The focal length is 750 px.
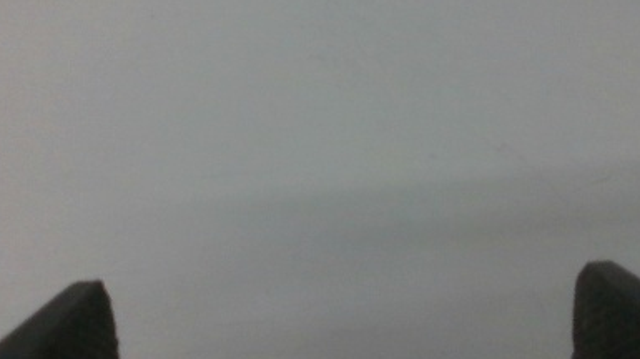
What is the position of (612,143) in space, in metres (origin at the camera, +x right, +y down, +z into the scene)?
(0.136, -0.017, 0.350)

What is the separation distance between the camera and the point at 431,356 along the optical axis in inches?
10.65

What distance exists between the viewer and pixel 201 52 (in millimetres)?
403

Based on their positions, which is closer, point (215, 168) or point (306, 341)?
point (306, 341)

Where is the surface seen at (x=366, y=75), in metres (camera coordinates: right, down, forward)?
(0.024, -0.054, 0.390)

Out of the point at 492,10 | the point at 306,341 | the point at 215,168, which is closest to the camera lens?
the point at 306,341

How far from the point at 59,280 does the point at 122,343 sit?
0.04 m

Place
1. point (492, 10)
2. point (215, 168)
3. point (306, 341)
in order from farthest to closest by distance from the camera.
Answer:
point (492, 10) > point (215, 168) > point (306, 341)

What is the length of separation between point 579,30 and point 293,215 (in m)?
0.21

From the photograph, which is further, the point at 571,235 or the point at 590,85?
the point at 590,85

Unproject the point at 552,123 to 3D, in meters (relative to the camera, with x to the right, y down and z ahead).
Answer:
(0.112, -0.027, 0.361)

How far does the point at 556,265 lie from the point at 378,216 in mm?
73

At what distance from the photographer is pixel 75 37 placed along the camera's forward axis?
413 millimetres

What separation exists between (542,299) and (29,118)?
0.814 feet

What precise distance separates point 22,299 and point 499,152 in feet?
0.69

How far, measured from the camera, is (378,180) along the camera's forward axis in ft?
1.10

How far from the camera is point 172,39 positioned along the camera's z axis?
0.41 meters

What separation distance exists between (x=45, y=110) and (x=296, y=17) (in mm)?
147

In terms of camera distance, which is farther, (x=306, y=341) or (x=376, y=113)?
(x=376, y=113)

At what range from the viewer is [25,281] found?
297 millimetres

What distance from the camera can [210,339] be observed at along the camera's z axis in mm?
277

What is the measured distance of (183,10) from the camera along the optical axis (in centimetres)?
43.2

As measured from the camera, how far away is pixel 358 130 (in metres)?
0.36
